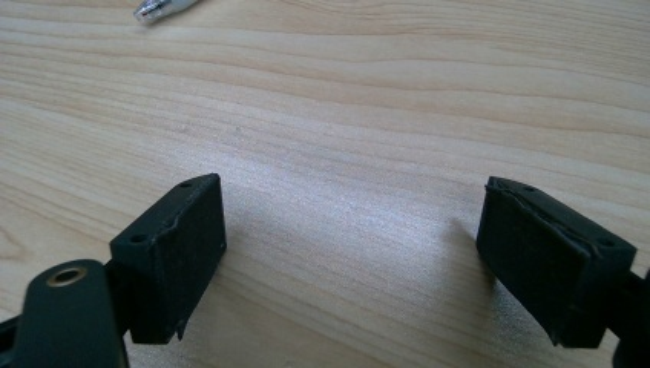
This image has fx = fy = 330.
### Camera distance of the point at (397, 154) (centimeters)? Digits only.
12.0

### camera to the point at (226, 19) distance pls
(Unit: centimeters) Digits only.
15.1

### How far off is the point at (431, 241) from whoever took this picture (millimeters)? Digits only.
105

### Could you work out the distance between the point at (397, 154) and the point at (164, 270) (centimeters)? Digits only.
8.5

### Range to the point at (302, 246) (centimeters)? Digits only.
10.4

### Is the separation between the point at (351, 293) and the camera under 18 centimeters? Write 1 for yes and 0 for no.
1

